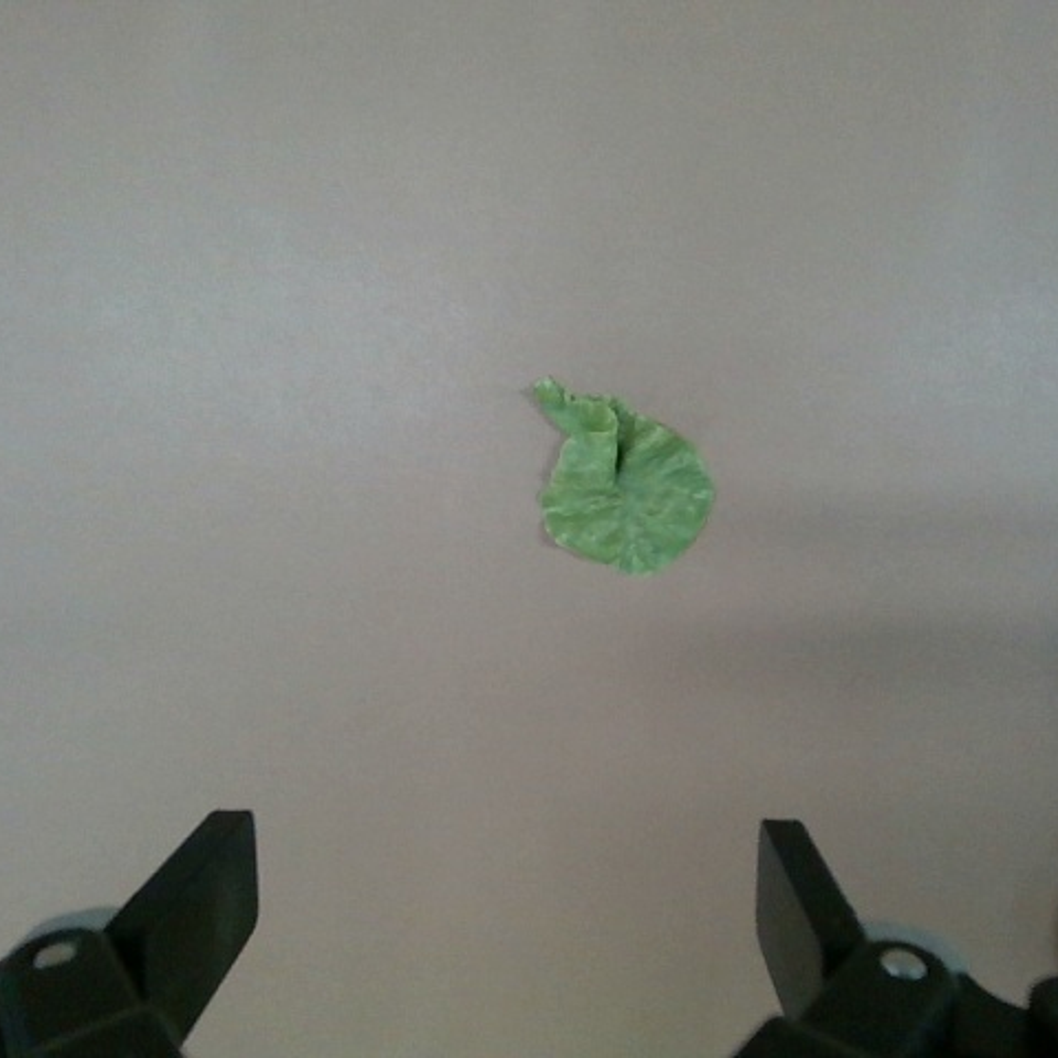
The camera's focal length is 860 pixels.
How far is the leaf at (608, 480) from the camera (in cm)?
58.8
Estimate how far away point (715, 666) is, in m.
0.609
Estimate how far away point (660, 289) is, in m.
0.571
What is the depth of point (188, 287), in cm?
57.5
